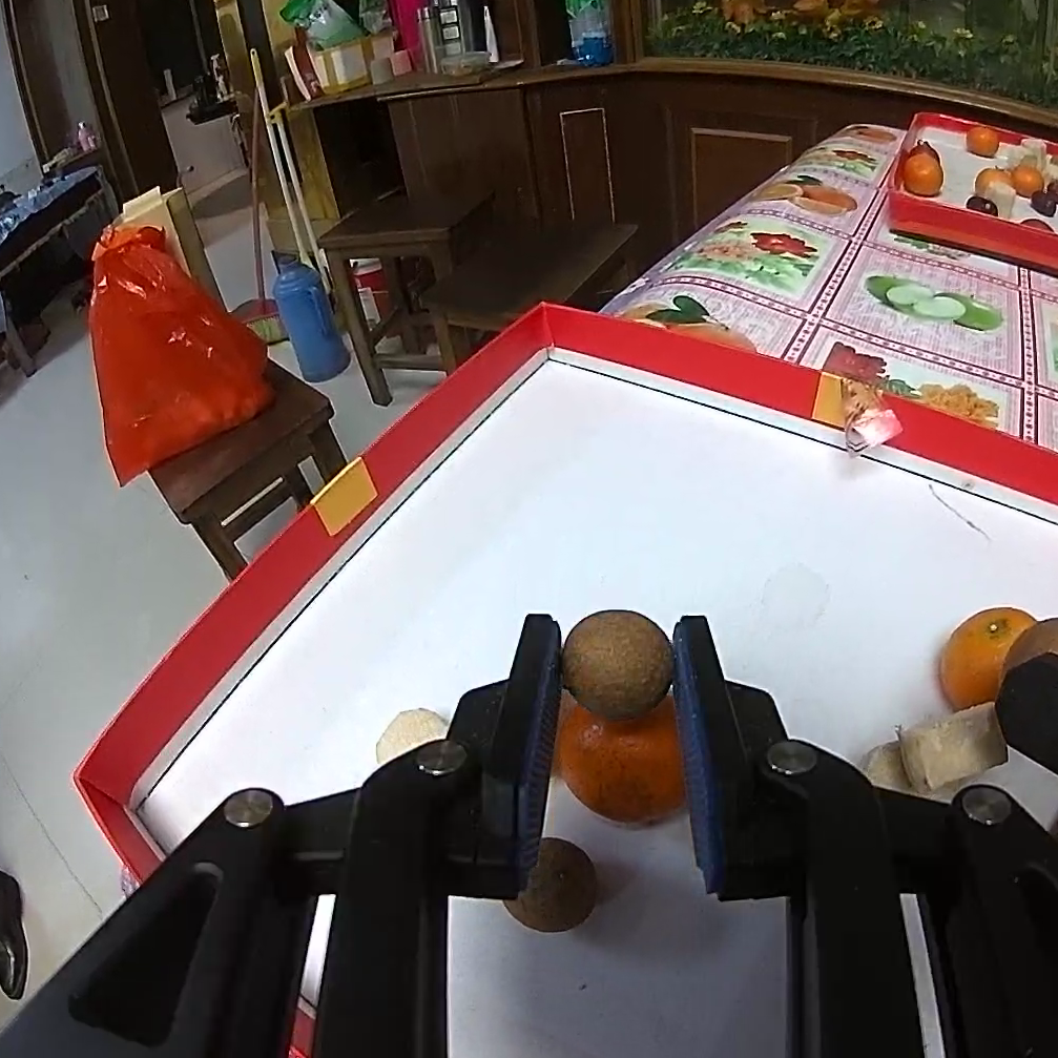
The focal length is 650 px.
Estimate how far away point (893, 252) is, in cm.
39.4
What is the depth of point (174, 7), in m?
3.10
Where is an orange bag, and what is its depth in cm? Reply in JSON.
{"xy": [177, 369], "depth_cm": 68.3}
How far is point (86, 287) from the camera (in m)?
2.67
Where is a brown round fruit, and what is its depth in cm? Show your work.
Position in the image: (620, 667)
Edges: (617, 610), (617, 719)
Size in pixels = 719 - 610 = 109 px
Actual size ≈ 2.0 cm
Depth = focal length × actual size / size in pixels = 650 × 2.0 / 109 = 11.9 cm
